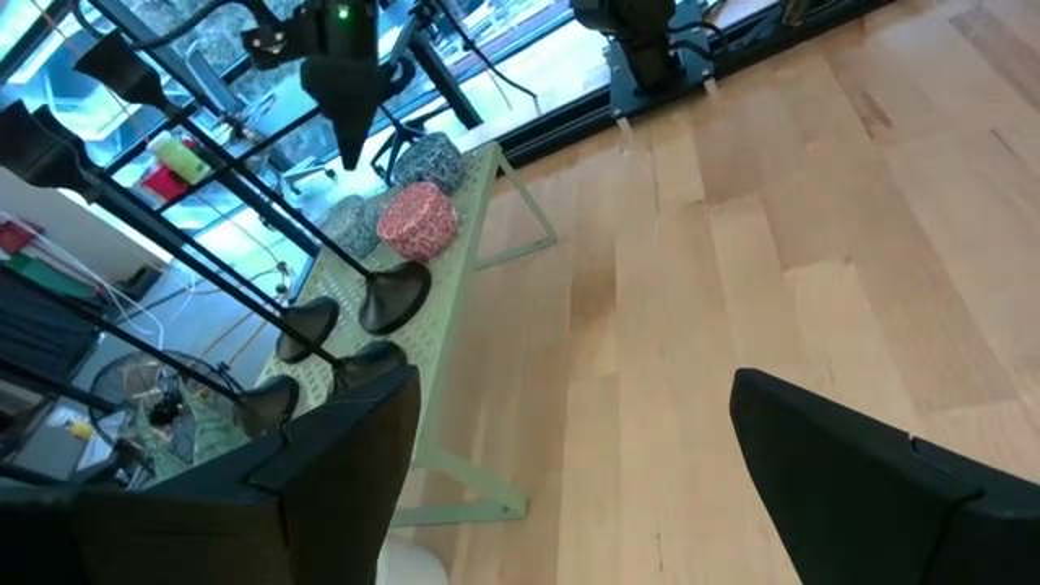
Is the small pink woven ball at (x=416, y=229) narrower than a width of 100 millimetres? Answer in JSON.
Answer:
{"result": true}
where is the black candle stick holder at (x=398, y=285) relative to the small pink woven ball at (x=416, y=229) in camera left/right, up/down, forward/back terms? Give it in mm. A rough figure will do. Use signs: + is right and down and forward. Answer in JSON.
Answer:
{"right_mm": -14, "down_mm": 43, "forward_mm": -2}
